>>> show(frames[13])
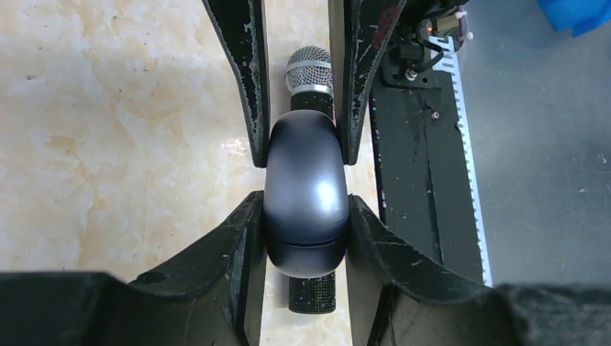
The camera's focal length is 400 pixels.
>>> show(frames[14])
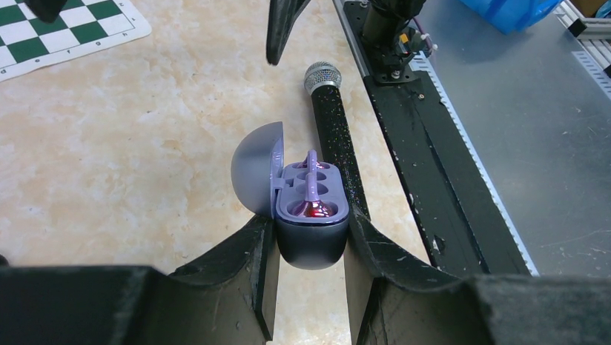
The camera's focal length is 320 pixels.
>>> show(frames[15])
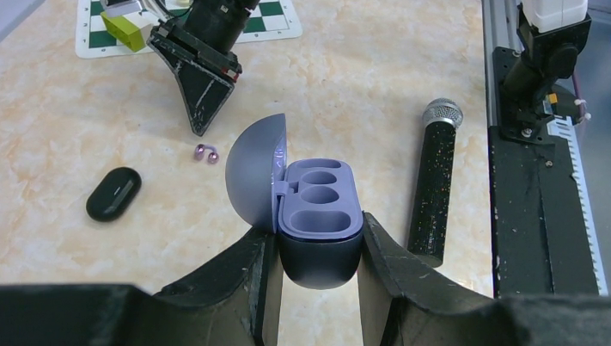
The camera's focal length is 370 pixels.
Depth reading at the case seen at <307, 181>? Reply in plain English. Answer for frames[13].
The case seen at <307, 181> sits 117 millimetres from the camera.
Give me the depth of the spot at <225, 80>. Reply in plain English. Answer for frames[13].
The camera sees the spot at <225, 80> at a depth of 360 millimetres.
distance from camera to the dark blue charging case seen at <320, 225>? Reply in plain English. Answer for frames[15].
The camera depth at the dark blue charging case seen at <320, 225> is 117 millimetres.
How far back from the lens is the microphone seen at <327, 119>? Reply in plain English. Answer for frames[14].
The z-distance from the camera to the microphone seen at <327, 119> is 398 millimetres.
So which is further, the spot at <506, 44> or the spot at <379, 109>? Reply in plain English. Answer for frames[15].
Given the spot at <506, 44> and the spot at <379, 109>, the farther one from the lens is the spot at <506, 44>.
